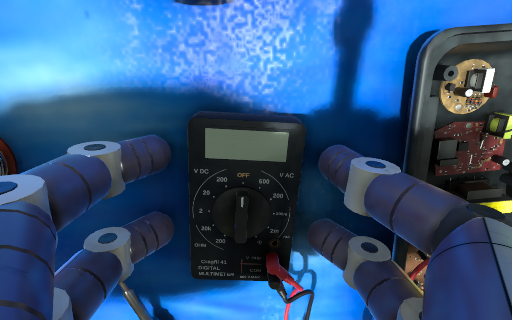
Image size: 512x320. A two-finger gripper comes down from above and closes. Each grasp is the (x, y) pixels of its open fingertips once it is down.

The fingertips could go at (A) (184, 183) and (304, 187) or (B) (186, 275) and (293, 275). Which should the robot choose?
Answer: A

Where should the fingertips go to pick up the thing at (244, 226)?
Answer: [[184, 197], [302, 199]]

